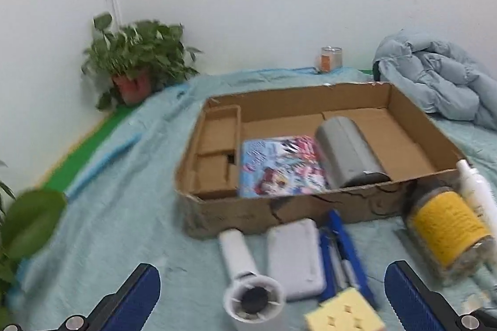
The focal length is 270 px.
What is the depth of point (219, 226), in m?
0.380
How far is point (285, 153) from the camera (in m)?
0.471
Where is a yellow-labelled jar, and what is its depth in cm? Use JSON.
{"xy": [450, 229], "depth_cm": 27.9}
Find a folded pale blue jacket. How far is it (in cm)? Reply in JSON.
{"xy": [450, 81], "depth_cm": 59.9}
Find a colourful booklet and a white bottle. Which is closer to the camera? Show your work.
Colourful booklet: pixel (282, 167), depth ≈ 44.2 cm
White bottle: pixel (490, 222), depth ≈ 28.4 cm
Depths: 28.4 < 44.2
Closer: white bottle
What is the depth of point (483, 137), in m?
0.543
